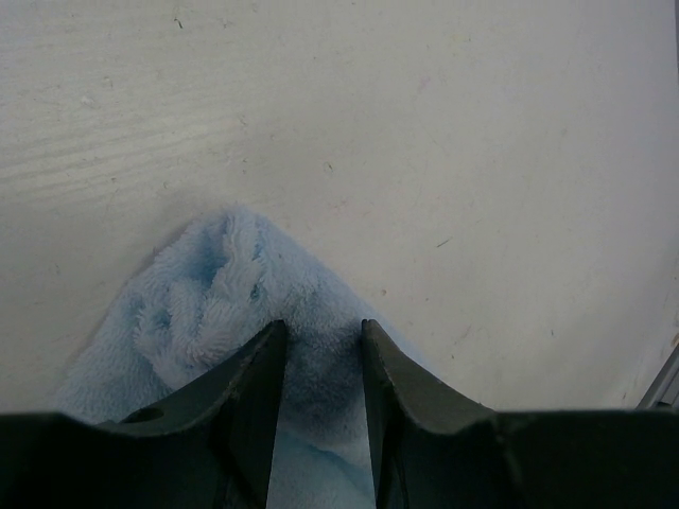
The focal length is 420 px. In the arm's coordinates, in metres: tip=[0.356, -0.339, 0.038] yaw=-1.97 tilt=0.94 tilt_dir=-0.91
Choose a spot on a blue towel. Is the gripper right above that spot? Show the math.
Blue towel: at (234, 275)
Where the gripper would land: (318, 324)
Offset right in the image ≈ -0.030 m
Offset up in the image ≈ 0.019 m
Image right, in the arm's axes = (cos(yaw), sin(yaw)) = (cos(-1.97), sin(-1.97)) = (-0.389, -0.921)
Image up, in the arm's axes = (-sin(yaw), cos(yaw)) = (0.921, -0.389)
Move = offset right × image right + offset up × image up = -0.030 × (-0.389, -0.921) + 0.019 × (0.921, -0.389) = (0.029, 0.020) m
Goal = tip + move = (0.356, -0.339) + (0.029, 0.020) = (0.385, -0.319) m
Distance to move = √(0.029² + 0.020²) = 0.035 m
Lined up (within 0.02 m)? 0.035 ≥ 0.02, so no
